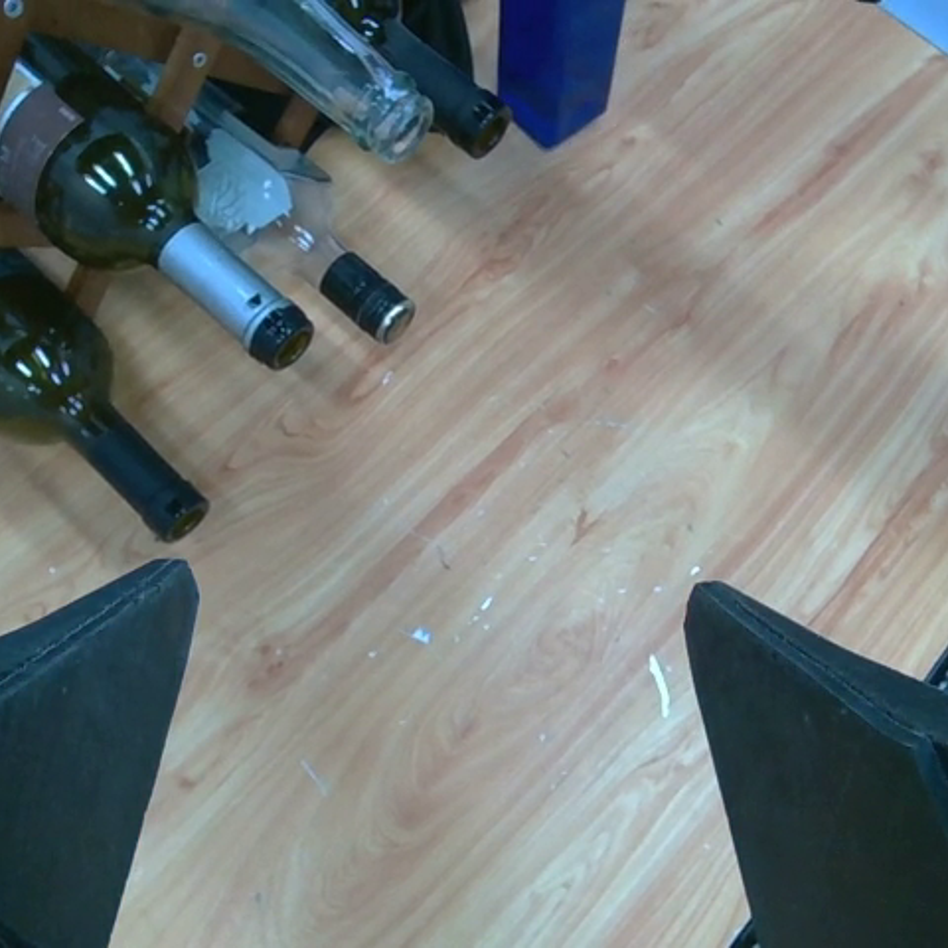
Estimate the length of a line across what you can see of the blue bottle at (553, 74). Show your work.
Real size ≈ 7.4 cm
Endpoints: (498, 74), (613, 74)
Apparent size = 613 - 498 = 115 px
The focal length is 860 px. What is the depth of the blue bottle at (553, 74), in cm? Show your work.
Distance = focal length * real size / apparent size = 860 * 7.4 / 115 = 55.3 cm
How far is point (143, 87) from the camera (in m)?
0.446
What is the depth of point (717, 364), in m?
0.553
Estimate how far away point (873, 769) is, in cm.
8.4
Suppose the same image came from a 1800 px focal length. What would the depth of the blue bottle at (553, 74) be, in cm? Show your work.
Distance = focal length * real size / apparent size = 1800 * 7.4 / 115 = 115.8 cm
